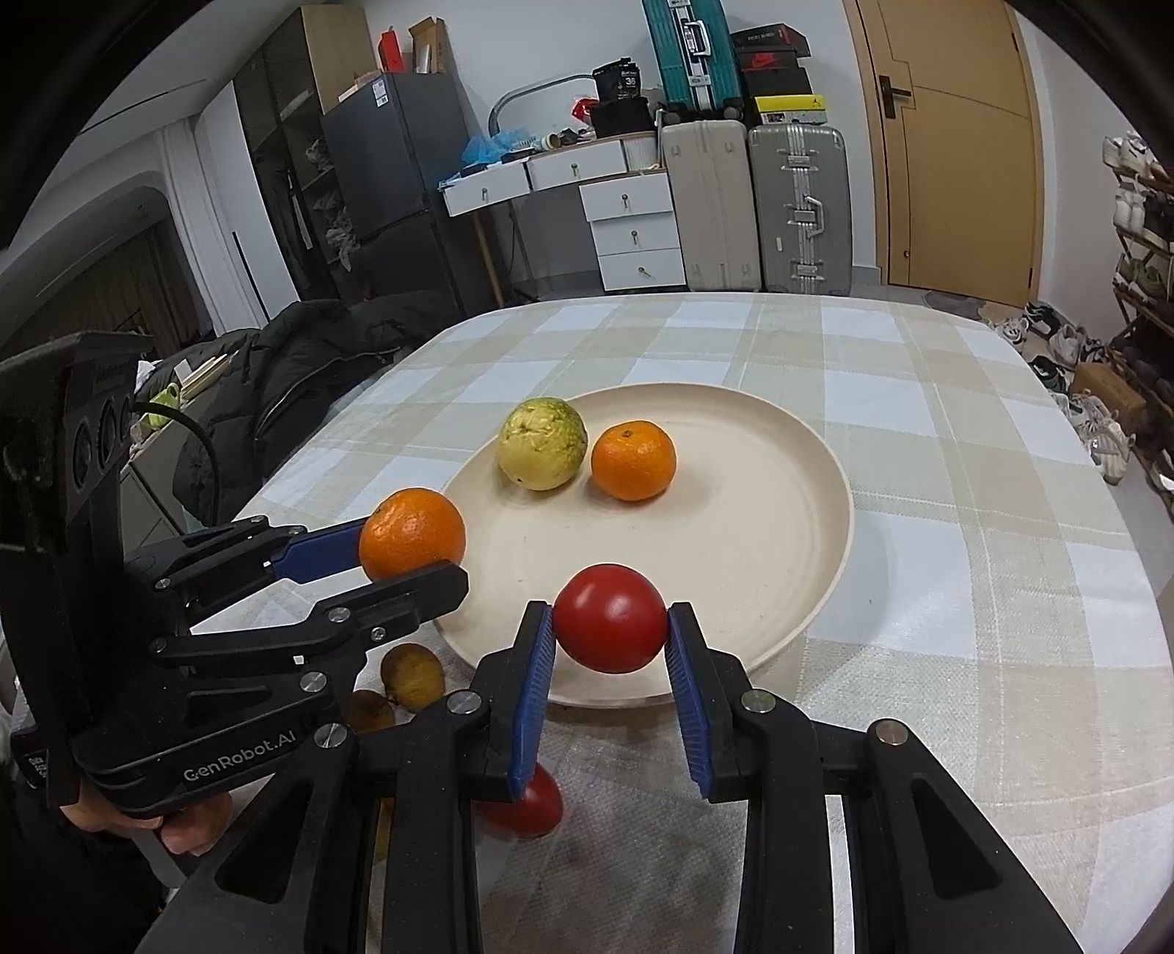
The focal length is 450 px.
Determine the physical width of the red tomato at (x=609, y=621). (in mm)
About 31 millimeters.

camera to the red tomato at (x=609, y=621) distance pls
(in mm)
About 112 millimeters.

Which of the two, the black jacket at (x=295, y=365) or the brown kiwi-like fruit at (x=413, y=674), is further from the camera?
The black jacket.

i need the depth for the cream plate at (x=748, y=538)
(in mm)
About 201 millimeters.

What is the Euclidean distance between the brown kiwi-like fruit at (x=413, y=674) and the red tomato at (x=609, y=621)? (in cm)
About 10.0 centimeters.

